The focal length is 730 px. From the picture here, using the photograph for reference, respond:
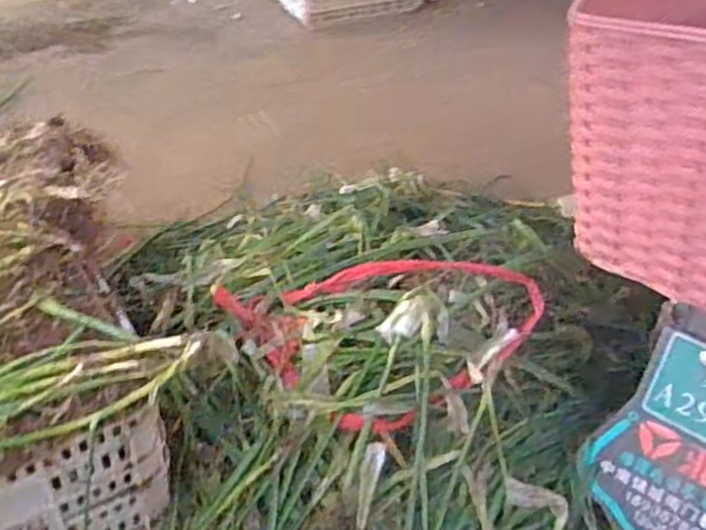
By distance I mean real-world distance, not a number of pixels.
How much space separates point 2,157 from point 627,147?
2.339 feet

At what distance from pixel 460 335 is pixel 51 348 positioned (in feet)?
1.51

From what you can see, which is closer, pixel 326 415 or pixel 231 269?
pixel 326 415

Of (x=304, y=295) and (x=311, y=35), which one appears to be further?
(x=311, y=35)

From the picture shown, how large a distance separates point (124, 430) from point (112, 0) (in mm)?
1349

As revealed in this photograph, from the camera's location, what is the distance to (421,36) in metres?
1.74

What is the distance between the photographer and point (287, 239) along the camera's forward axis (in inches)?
40.05

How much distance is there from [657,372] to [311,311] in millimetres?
390

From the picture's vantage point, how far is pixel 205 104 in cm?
160.3

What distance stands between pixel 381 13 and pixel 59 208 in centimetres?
112.0

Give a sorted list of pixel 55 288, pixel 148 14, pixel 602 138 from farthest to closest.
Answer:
pixel 148 14 > pixel 55 288 > pixel 602 138

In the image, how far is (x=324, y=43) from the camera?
176.3 centimetres

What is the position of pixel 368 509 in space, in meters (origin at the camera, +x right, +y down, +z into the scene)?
(0.016, 0.274, 0.827)

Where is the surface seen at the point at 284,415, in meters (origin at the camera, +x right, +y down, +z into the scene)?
(-0.083, 0.179, 0.864)

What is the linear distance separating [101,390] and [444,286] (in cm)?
41.3

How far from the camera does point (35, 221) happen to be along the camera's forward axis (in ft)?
2.68

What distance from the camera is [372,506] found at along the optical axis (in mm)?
830

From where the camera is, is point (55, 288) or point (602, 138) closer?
point (602, 138)

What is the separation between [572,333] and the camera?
37.74 inches

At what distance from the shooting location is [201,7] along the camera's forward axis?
5.801ft

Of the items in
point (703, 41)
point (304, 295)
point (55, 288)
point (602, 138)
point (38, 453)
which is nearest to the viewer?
point (703, 41)

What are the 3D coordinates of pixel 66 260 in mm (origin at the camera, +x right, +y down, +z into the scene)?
(-337, -5, 826)

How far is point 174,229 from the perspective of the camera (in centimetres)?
131.0
